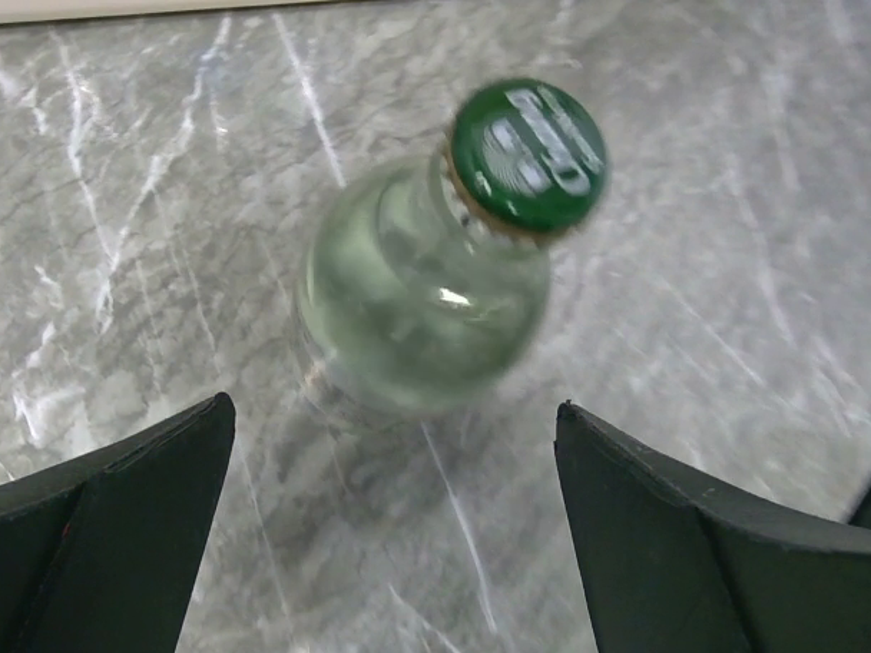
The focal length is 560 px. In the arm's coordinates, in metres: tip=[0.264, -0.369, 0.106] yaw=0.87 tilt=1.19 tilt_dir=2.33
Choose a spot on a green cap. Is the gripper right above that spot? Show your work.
Green cap: at (526, 149)
Where the gripper would land: (392, 413)
Gap right in the image ≈ 0.002 m
Gap up in the image ≈ 0.028 m
Image right, in the arm's axes = (cos(yaw), sin(yaw)) = (cos(0.87), sin(0.87)) = (0.645, 0.764)
Image up, in the arm's axes = (-sin(yaw), cos(yaw)) = (-0.764, 0.645)
Move = gap right * image right + gap up * image up = 0.002 * (0.645, 0.764) + 0.028 * (-0.764, 0.645) = (-0.020, 0.020) m
New position = tip + move = (0.264, -0.369) + (-0.020, 0.020) = (0.244, -0.349) m
Distance to move = sqrt((-0.020)^2 + 0.020^2) = 0.028 m
Lined up (within 0.02 m)? 0.028 >= 0.02, so no
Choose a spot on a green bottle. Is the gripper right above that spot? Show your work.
Green bottle: at (424, 282)
Where the gripper would land: (392, 413)
Gap right in the image ≈ -0.006 m (measured in the arm's xy plane; from this camera angle, the point appears right of the landing spot)
Gap up in the image ≈ 0.018 m
Image right, in the arm's axes = (cos(yaw), sin(yaw)) = (cos(0.87), sin(0.87)) = (0.645, 0.764)
Image up, in the arm's axes = (-sin(yaw), cos(yaw)) = (-0.764, 0.645)
Move = gap right * image right + gap up * image up = -0.006 * (0.645, 0.764) + 0.018 * (-0.764, 0.645) = (-0.018, 0.007) m
New position = tip + move = (0.264, -0.369) + (-0.018, 0.007) = (0.246, -0.362) m
Distance to move = sqrt((-0.018)^2 + 0.007^2) = 0.019 m
Lined up (within 0.02 m)? 0.019 < 0.02, so yes
